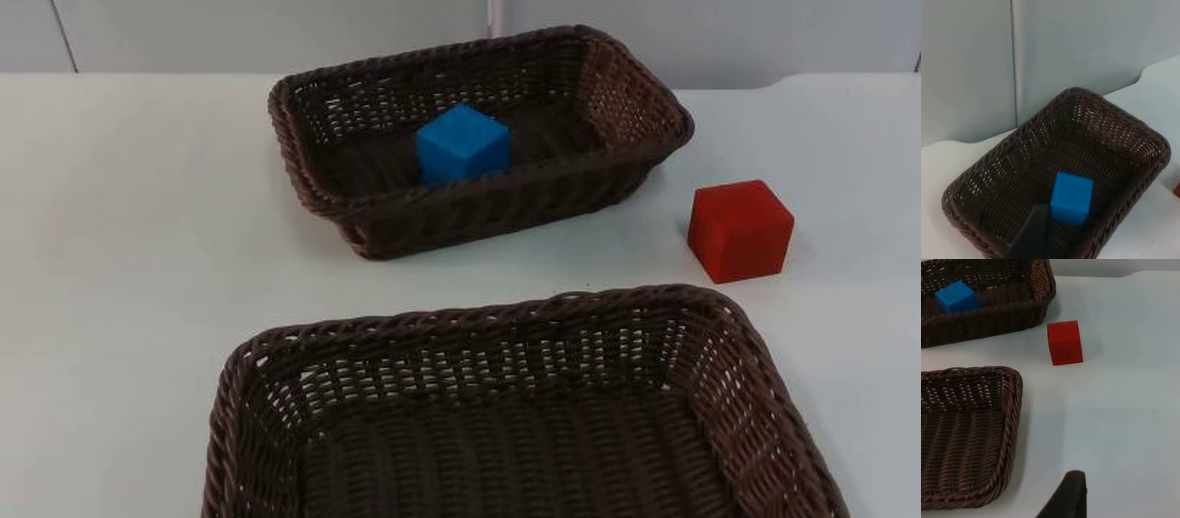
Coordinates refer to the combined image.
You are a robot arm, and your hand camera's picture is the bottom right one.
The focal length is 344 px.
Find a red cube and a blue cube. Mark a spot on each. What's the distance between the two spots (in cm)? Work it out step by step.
Red cube: at (1064, 343), depth ≈ 52.4 cm
Blue cube: at (956, 296), depth ≈ 57.4 cm
Offset in the image plane ≈ 20.0 cm
Depth offset = 57.4 - 52.4 = 5.0 cm
Distance = √(offset in the image plane² + depth offset²) = √(20.0² + 5.0²) = 20.6 cm
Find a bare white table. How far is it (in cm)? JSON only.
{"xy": [1175, 395], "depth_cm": 50.4}
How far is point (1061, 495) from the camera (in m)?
0.096
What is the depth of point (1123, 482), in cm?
41.9
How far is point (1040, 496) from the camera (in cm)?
41.4
